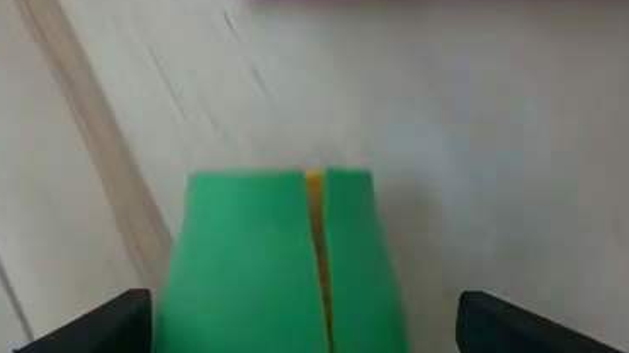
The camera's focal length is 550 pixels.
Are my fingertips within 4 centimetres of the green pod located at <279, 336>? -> yes
